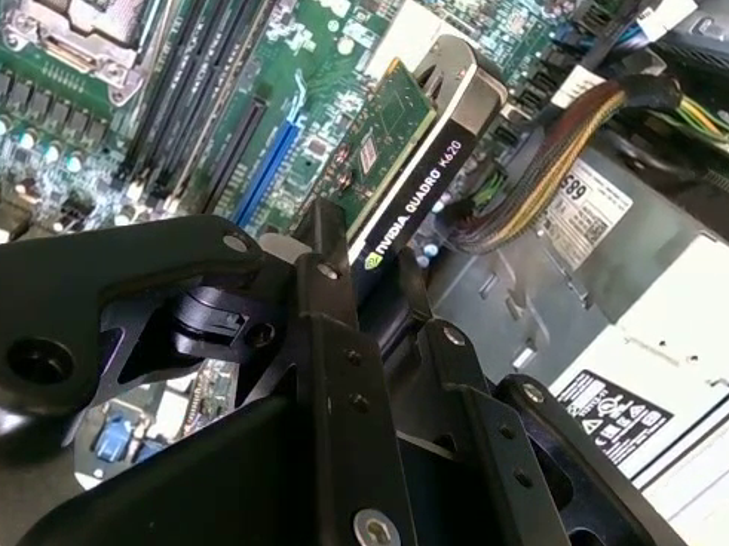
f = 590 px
Q: How far off is pixel (305, 287) from whoever took this picture?
A: About 12 cm from the camera.
Q: distance from pixel (80, 257) to pixel (305, 287)?
A: The distance is about 4 cm.
Q: What's the camera's distance to pixel (542, 17)?
A: Close to 30 cm.
